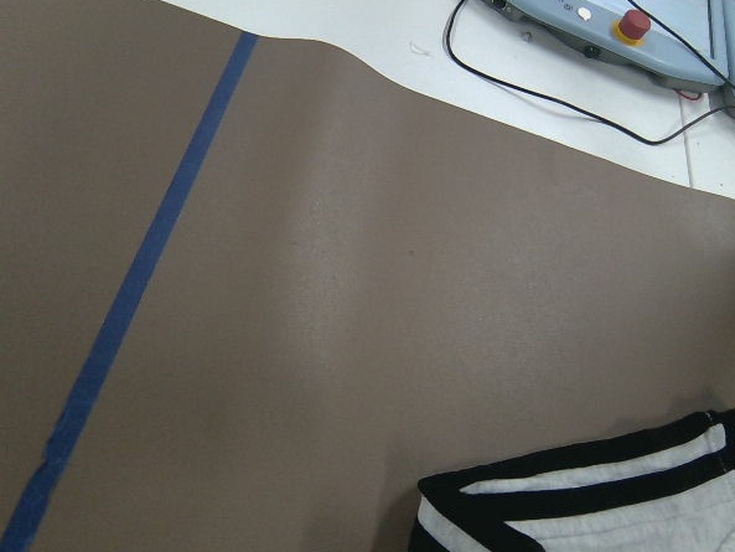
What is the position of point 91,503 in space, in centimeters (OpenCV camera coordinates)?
(-10.3, 8.4, 21.6)

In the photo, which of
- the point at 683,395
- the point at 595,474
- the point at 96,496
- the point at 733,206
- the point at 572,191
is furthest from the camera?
the point at 733,206

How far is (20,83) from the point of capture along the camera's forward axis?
0.955 ft

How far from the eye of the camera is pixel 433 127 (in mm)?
351

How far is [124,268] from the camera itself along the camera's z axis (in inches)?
10.26

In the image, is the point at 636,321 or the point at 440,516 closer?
the point at 440,516

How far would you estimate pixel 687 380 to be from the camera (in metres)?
0.314

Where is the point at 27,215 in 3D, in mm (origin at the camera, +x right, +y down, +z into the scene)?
(-152, -27, 261)

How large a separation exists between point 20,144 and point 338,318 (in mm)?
172

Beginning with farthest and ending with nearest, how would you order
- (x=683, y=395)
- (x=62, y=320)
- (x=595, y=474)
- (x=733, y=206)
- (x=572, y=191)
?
(x=733, y=206) > (x=572, y=191) > (x=683, y=395) > (x=595, y=474) > (x=62, y=320)

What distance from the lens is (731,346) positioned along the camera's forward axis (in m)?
0.332

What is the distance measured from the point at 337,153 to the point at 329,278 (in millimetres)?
79

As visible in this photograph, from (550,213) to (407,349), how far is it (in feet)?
0.436

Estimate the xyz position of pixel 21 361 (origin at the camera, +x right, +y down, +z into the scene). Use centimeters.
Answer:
(-13.8, 3.4, 23.2)

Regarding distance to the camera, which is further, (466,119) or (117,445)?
(466,119)

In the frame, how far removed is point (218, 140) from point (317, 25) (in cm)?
27.0

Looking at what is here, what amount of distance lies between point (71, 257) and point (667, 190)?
355mm

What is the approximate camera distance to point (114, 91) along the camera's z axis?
11.95 inches

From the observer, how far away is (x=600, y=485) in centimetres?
27.0

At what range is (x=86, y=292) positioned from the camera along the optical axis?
0.826 ft

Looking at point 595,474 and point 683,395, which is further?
point 683,395

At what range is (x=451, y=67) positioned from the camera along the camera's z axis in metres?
0.543

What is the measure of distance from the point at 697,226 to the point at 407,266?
20.8 cm
